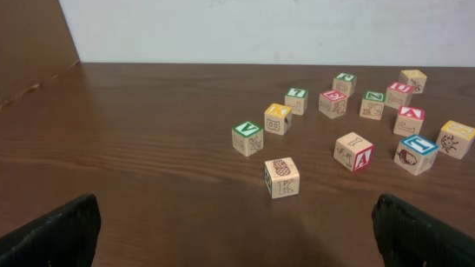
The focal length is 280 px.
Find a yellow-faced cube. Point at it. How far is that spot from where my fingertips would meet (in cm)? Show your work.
Where the fingertips would meet: pixel (231, 210), depth ≈ 9.5 cm
Yellow-faced cube: pixel (456, 136), depth ≈ 32.8 cm
Forward = object depth - fingertip depth = 32.8 - 9.5 = 23.3 cm
Right of the fingertips ≈ 26.2 cm
Down from the fingertips ≈ -0.4 cm
Total distance = sqrt(forward^2 + right^2 + down^2) = sqrt(23.3^2 + 26.2^2 + (-0.4)^2) = 35.1 cm
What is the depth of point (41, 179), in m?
0.354
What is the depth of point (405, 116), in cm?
36.7
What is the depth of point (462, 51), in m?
0.538
